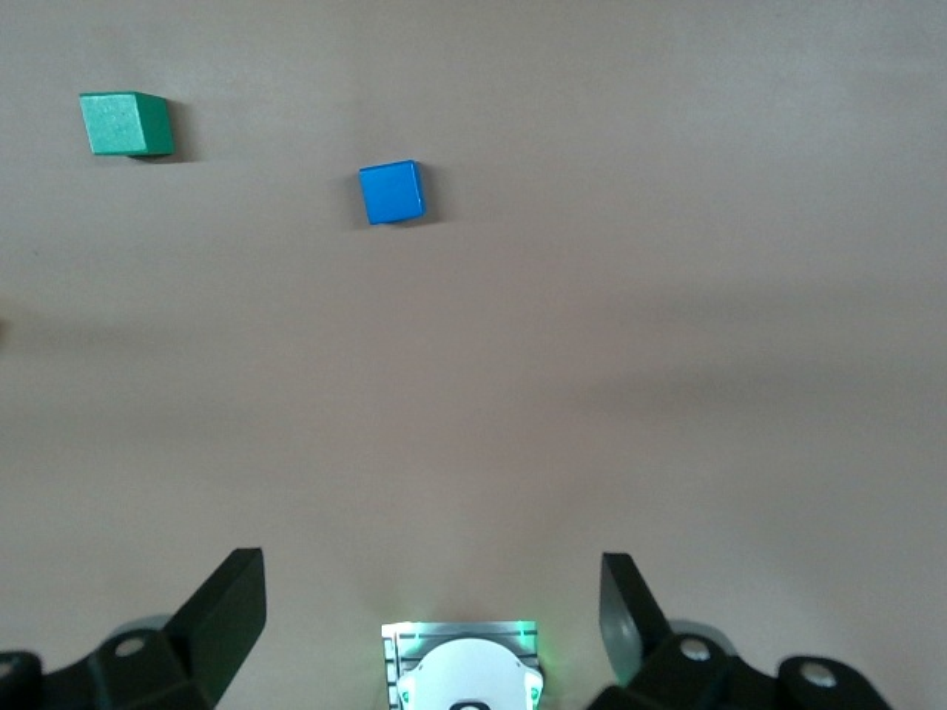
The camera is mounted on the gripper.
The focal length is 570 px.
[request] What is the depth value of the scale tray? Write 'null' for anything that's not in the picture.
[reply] null
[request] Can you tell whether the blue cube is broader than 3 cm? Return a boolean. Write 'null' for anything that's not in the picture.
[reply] True
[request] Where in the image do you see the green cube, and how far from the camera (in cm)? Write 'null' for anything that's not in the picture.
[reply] [126, 123], 48.9 cm
